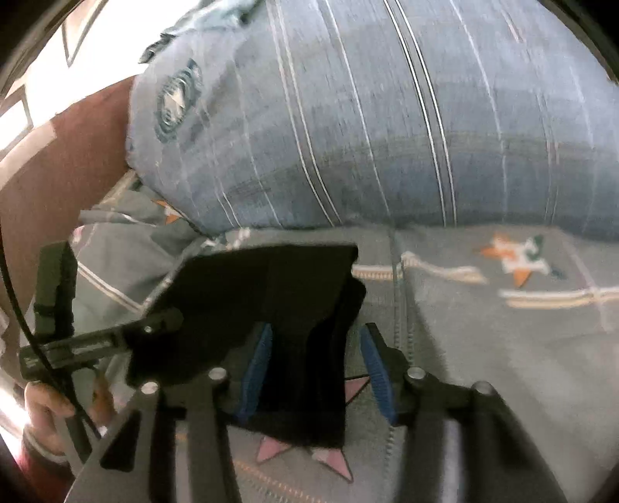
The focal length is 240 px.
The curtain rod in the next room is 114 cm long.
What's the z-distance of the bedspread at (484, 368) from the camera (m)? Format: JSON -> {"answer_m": 0.118}
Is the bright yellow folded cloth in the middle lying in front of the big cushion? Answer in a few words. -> Yes, but the cloth is black, not yellow
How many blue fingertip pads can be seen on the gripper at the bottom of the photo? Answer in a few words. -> Two blue pads
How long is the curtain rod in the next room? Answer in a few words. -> 114 cm
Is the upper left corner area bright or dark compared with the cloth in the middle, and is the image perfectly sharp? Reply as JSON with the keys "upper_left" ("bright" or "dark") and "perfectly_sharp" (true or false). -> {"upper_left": "bright", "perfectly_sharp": false}
